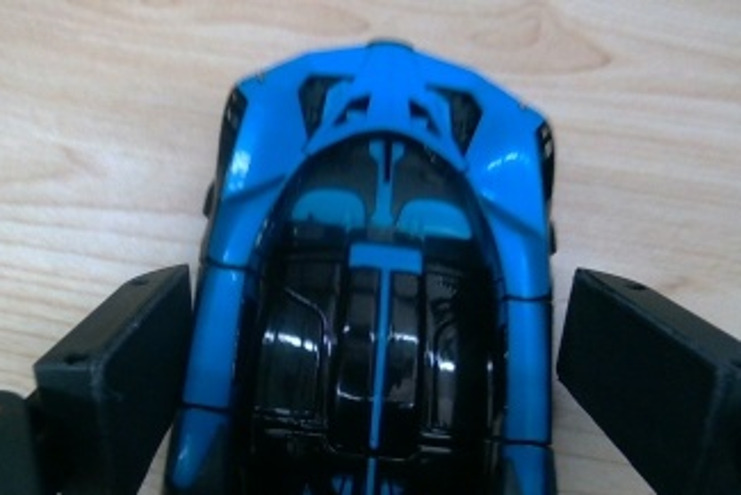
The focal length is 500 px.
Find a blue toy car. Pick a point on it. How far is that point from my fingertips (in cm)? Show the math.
Where the fingertips would meet: at (366, 302), depth ≈ 11.2 cm
Blue toy car: at (359, 434), depth ≈ 7.3 cm
Ahead = object depth − fingertip depth = 7.3 − 11.2 = -3.9 cm
Right of the fingertips ≈ -0.4 cm
Down from the fingertips ≈ 1.7 cm
Total distance = √(ahead² + right² + down²) = √((-3.9)² + (-0.4)² + 1.7²) = 4.3 cm
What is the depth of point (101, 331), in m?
0.065
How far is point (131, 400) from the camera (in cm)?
6.6
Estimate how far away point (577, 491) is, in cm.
10.0
